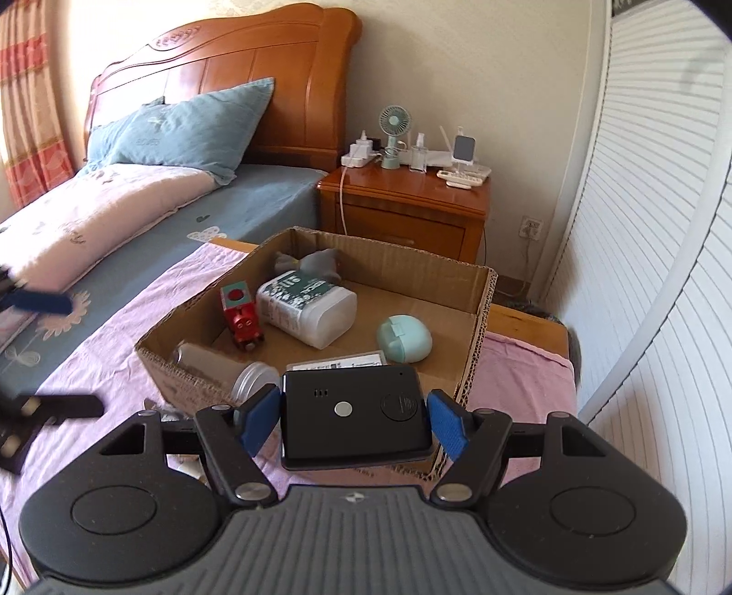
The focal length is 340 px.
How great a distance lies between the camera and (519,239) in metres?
1.198

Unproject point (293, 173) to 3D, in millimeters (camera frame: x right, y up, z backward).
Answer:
(-203, 458, -1030)

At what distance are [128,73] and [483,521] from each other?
211.5 cm

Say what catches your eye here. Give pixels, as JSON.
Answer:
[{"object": "corrugated cardboard box", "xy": [484, 293]}]

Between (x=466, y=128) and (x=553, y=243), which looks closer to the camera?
(x=466, y=128)

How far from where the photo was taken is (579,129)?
0.836 m

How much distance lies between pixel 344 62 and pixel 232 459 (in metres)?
1.172

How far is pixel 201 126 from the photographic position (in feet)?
2.957

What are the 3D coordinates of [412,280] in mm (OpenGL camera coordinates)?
(65, 39, -387)

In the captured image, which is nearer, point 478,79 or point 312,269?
point 312,269

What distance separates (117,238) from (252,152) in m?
0.646

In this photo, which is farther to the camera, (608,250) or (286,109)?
(286,109)

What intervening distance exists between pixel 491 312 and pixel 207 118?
1.045 m

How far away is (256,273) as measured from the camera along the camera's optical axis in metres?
0.375

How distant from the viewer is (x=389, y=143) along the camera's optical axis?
39.00 inches

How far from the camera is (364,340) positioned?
34.3 centimetres

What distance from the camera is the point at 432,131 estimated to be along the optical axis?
3.475ft

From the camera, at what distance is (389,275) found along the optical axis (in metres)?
0.395
